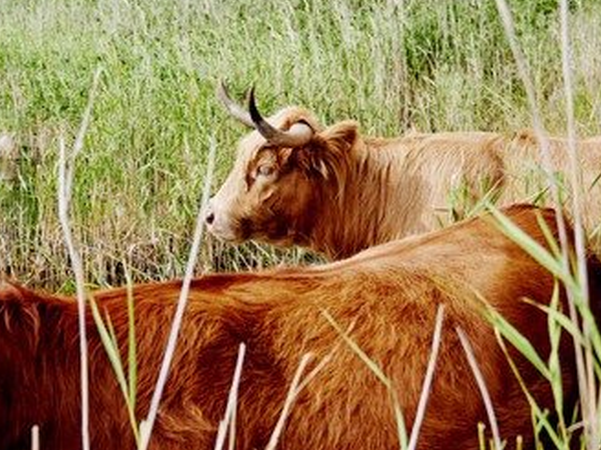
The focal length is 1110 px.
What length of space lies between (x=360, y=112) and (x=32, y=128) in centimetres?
401

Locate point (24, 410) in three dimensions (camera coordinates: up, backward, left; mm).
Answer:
(-482, -2825, 710)

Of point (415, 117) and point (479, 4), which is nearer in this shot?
point (415, 117)

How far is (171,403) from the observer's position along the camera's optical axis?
9.00ft

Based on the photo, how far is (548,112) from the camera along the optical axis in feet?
29.2

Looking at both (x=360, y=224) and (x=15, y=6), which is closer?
(x=360, y=224)

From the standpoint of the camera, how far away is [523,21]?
1137cm

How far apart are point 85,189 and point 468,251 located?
458cm

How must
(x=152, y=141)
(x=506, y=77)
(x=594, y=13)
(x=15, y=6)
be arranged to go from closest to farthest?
(x=152, y=141) < (x=506, y=77) < (x=594, y=13) < (x=15, y=6)

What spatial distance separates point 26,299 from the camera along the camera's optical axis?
9.64 ft

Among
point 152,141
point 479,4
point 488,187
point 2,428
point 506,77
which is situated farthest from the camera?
point 479,4

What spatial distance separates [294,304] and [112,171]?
192 inches

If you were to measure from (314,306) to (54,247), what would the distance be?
4782 millimetres

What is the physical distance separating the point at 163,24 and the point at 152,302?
396 inches

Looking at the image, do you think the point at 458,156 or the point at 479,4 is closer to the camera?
the point at 458,156

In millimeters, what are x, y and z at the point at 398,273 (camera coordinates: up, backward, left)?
(-130, -3143, -261)

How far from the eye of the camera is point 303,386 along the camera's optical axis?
281 centimetres

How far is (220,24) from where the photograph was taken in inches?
447

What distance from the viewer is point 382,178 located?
18.0ft

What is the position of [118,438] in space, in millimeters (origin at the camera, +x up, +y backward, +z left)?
(-540, -2811, 462)

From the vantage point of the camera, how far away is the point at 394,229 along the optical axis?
540 centimetres

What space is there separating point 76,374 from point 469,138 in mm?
3041

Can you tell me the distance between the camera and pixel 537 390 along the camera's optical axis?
313 cm
